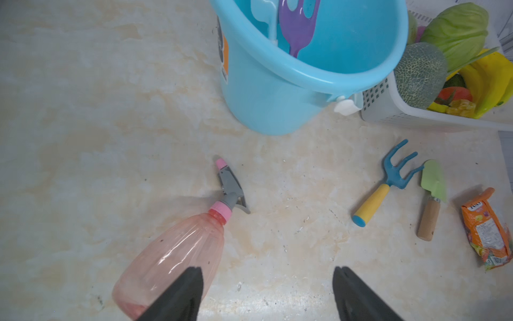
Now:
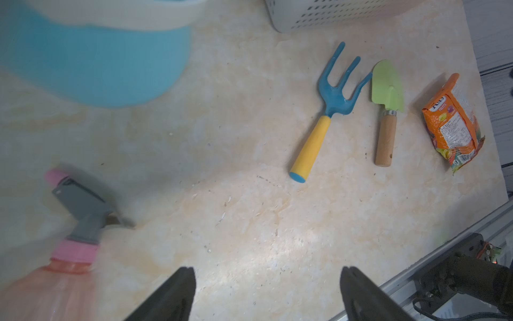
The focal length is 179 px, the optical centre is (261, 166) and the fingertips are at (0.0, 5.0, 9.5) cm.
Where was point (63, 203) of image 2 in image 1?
[219, 180]
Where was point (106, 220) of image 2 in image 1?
[237, 200]
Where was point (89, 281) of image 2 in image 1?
[222, 236]
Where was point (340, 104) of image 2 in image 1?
[397, 179]
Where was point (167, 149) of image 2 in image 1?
[280, 169]
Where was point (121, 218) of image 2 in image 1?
[243, 203]
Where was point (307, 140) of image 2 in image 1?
[369, 197]
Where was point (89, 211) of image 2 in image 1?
[232, 191]
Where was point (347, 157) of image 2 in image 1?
[396, 221]
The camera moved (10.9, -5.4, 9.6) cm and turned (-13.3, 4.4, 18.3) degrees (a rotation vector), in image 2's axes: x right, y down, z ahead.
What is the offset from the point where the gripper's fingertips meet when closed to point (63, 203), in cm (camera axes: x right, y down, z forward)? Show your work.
Same point in image 1: (219, 180)
Lens distortion: small
Without the rotation = (219, 180) rotated by (13.3, -4.4, -18.3) degrees = (204, 154)
Shift in x = 204 - 63 = 141 px
Pixels from centre = 204 - 261 = -57 px
Depth = (focal length * move right - pixels from centre * move ahead) / shift = (179 * 10.9 - (-57) * 9.6) / 141 = (1951.1 - (-547.2)) / 141 = 2498.3 / 141 = 17.7 cm
Right of the camera ~ -19.6 cm
Down from the camera ~ 3.4 cm
Offset = (right, down, depth) - fingertips = (-19.6, 3.4, 17.7) - (0.0, 5.0, 9.5) = (-19.6, -1.6, 8.2) cm
Between the fingers? no
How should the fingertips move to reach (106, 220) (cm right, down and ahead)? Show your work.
Same point in image 1: (237, 200)
Lens distortion: small
Without the rotation = (237, 200) rotated by (13.3, -4.4, -18.3) degrees = (229, 167)
Shift in x = 229 - 106 = 123 px
Pixels from centre = 229 - 261 = -32 px
Depth = (focal length * move right - pixels from centre * move ahead) / shift = (179 * 10.9 - (-32) * 9.6) / 123 = (1951.1 - (-307.2)) / 123 = 2258.3 / 123 = 18.4 cm
Right of the camera ~ -16.0 cm
Down from the camera ~ 5.1 cm
Offset = (right, down, depth) - fingertips = (-16.0, 5.1, 18.4) - (0.0, 5.0, 9.5) = (-16.0, 0.1, 8.9) cm
Between the fingers? no
